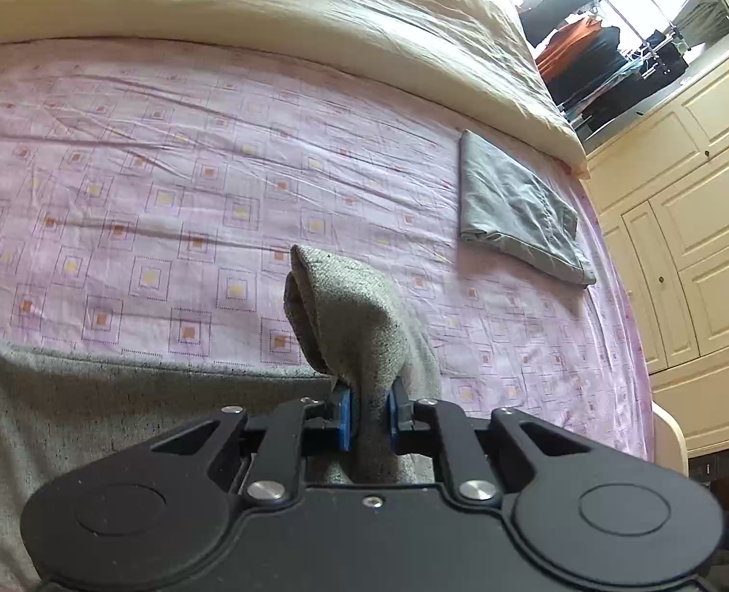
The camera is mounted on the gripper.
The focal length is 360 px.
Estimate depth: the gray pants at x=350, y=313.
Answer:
13.5 centimeters, roughly.
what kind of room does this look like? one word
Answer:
Bedroom
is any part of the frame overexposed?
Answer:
Yes, the window area at the top right is blown out.
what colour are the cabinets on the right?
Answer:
Cream / pale yellow
